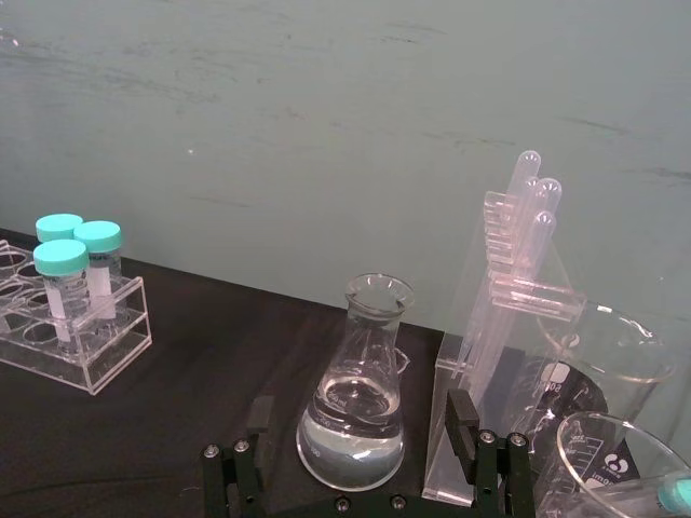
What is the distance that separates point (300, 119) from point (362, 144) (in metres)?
0.107

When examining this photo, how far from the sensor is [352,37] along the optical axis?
23.79 inches

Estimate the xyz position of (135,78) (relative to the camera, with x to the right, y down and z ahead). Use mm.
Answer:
(-351, -307, 712)

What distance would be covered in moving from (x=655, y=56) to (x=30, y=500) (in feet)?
2.574

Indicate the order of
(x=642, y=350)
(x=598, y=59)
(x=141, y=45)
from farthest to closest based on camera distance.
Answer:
(x=141, y=45), (x=598, y=59), (x=642, y=350)

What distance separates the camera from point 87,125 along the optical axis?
2.538ft

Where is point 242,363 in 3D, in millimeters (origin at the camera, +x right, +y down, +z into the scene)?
(-97, 100, 409)

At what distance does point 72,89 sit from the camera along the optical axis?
0.746 m

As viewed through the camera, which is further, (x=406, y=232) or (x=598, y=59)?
(x=406, y=232)

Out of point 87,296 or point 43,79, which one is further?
point 43,79

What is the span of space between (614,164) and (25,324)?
733mm

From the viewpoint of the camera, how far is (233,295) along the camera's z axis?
500 millimetres

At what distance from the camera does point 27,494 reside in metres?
0.279

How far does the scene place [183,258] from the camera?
87.7cm

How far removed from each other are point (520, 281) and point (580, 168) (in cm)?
49.3

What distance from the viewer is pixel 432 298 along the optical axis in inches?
31.46

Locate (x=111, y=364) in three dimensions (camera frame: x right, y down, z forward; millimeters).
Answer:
(-205, 92, 373)

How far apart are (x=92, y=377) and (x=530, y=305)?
0.343m

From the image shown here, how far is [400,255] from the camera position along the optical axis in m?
0.766

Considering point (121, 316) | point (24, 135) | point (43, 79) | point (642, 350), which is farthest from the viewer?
point (24, 135)

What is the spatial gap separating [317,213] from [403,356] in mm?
386

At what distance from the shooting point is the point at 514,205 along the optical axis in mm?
301

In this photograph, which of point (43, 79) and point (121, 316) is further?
point (43, 79)
